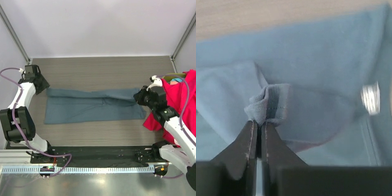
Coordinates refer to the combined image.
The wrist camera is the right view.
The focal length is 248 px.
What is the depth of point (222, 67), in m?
0.351
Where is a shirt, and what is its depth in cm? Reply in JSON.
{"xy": [314, 67], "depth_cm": 30.9}
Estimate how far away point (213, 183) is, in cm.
3.6
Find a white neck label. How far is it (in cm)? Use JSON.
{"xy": [370, 99], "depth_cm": 27.6}
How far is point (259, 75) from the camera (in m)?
0.322
